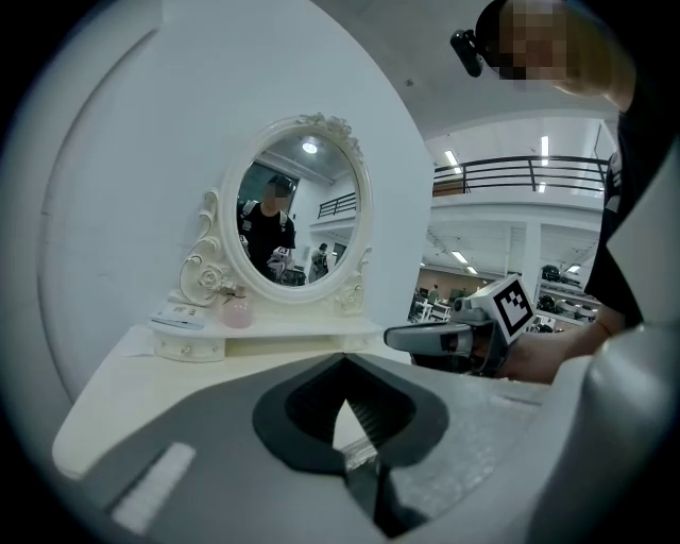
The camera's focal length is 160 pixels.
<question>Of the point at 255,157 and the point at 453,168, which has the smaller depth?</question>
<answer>the point at 255,157</answer>
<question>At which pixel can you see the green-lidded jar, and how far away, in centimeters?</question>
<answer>not in the image</answer>
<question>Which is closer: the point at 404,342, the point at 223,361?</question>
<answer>the point at 404,342</answer>
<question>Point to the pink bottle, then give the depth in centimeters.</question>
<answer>237,310, 35.4 cm</answer>
